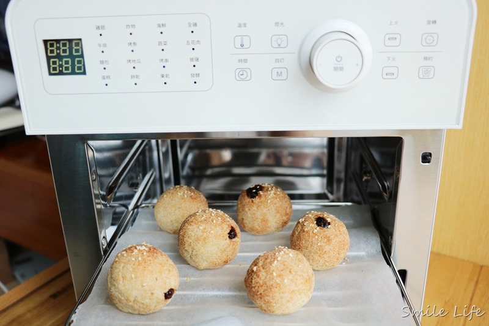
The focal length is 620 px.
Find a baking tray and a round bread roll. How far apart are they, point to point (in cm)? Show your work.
Baking tray: at (228, 291), depth ~ 52.8 cm
Round bread roll: at (142, 279), depth ~ 49.8 cm
Difference across the image ~ 7.0 cm
Depth difference = 52.8 - 49.8 = 3.0 cm
Total distance = sqrt(difference across the image**2 + depth difference**2) = sqrt(7.0**2 + 3.0**2) = 7.6 cm
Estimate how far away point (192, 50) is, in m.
0.463
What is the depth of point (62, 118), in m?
0.484
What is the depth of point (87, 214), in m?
0.529
